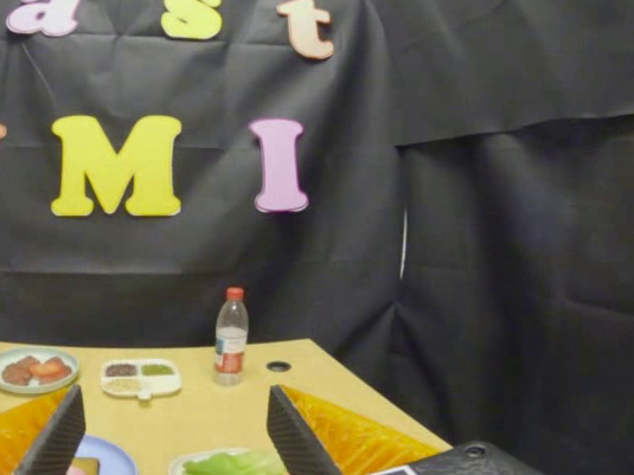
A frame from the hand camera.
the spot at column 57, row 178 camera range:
81.6 centimetres.
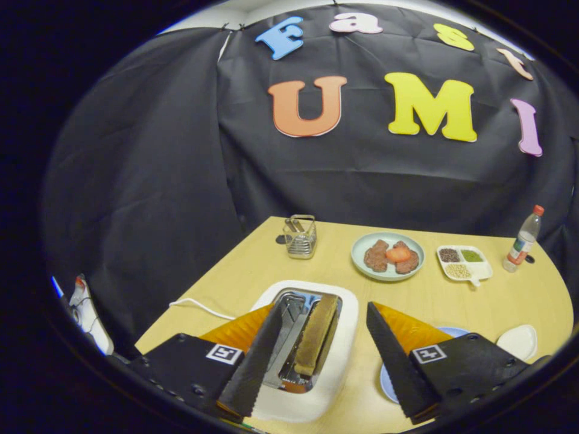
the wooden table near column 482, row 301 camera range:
22.0 centimetres.
